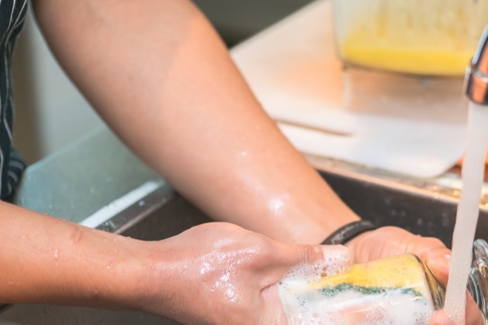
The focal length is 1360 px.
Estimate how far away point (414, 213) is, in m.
1.071
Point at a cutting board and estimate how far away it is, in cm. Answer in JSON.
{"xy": [395, 105], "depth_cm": 117.3}
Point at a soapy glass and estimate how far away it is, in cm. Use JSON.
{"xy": [375, 316], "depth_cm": 86.3}
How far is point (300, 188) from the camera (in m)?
1.014
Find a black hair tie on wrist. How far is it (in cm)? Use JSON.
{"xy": [348, 233], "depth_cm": 98.6}
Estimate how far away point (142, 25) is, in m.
1.027
